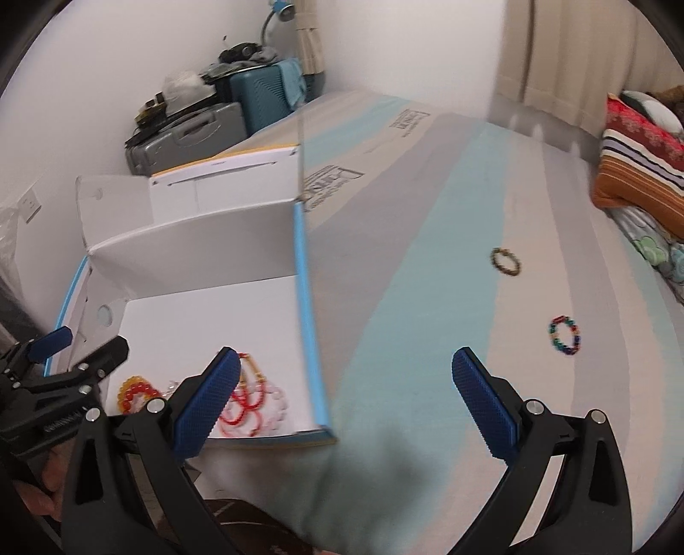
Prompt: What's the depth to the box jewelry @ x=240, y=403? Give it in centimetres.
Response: 24.3

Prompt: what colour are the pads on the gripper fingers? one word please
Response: blue

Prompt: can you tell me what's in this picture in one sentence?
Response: a gripper is held over a striped bed with two beaded bracelets lying on it, next to an open box with more beaded jewelry inside, with cases and pillows in the background.

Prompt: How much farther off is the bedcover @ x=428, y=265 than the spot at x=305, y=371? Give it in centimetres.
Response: 10.4

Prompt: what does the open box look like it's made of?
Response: it looks like it's made of cardboard.

